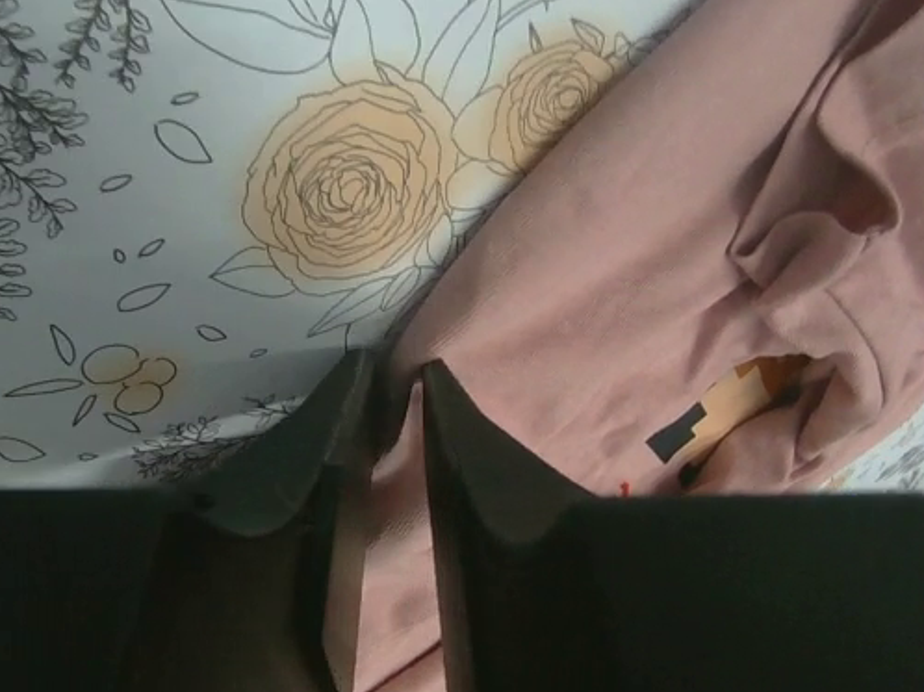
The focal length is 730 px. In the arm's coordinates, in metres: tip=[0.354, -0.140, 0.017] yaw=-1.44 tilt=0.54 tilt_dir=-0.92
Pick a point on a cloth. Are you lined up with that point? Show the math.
Cloth: at (782, 190)
Going straight down, the gripper lands at: (392, 369)
Offset right in the picture: about 0.095 m
Offset up in the picture: about 0.023 m
Picture right, in the arm's axes = (cos(yaw), sin(yaw)) = (cos(-1.44), sin(-1.44)) = (0.130, -0.991)
Picture up, in the arm's axes = (-sin(yaw), cos(yaw)) = (0.991, 0.130)
Move = offset right * picture right + offset up * picture up = 0.095 * (0.130, -0.991) + 0.023 * (0.991, 0.130) = (0.035, -0.091) m
New position = tip + move = (0.354, -0.140) + (0.035, -0.091) = (0.389, -0.231) m
Distance to move = sqrt(0.035^2 + (-0.091)^2) = 0.097 m
Lined up (within 0.02 m)? 0.097 >= 0.02, so no
